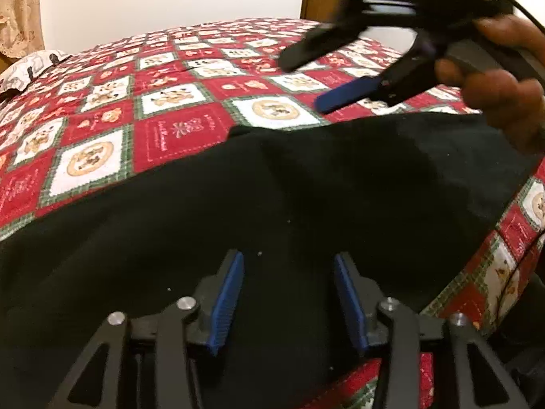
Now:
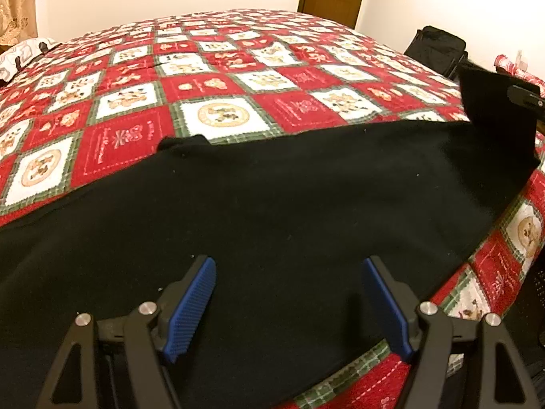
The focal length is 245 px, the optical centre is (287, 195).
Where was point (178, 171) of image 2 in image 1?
[262, 150]
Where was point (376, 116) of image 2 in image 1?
[403, 111]
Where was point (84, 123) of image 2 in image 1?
[131, 118]
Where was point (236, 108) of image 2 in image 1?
[284, 105]
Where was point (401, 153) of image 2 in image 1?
[431, 140]
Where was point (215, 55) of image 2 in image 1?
[242, 60]
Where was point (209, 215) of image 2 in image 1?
[298, 187]
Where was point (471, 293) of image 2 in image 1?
[501, 254]
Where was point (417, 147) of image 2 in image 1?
[442, 136]
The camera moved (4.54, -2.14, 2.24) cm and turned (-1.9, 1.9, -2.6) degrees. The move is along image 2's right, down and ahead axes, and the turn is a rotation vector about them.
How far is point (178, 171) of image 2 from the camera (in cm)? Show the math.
In image 1: (262, 150)
Lens distortion: too large to triangulate
Depth by eye ≈ 13.7 cm
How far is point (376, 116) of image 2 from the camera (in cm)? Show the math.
In image 1: (403, 111)
Lens distortion: too large to triangulate
Depth by eye ≈ 28.0 cm
